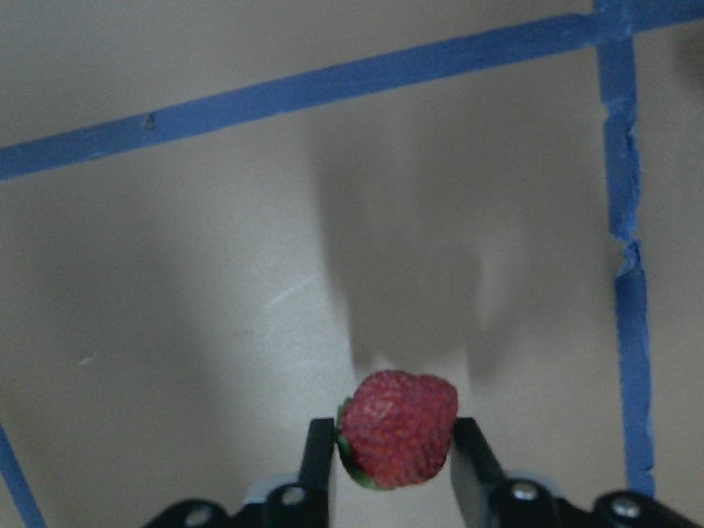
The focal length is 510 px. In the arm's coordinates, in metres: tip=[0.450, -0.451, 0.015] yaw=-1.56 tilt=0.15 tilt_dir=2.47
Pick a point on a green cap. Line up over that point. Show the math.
Green cap: pixel (354, 468)
Spot straight below the gripper: (392, 449)
Offset right in the image ≈ -0.010 m
Offset up in the image ≈ 0.004 m
Image right, in the arm's axes = (cos(yaw), sin(yaw)) = (cos(-1.56), sin(-1.56)) = (0.011, -1.000)
Image up, in the arm's axes = (-sin(yaw), cos(yaw)) = (1.000, 0.011)
Move = offset right × image right + offset up × image up = -0.010 × (0.011, -1.000) + 0.004 × (1.000, 0.011) = (0.004, 0.010) m
Goal = tip + move = (0.450, -0.451) + (0.004, 0.010) = (0.454, -0.441) m
Length of the move = √(0.004² + 0.010²) = 0.011 m
Already lined up (within 0.02 m)? 0.011 < 0.02, so yes
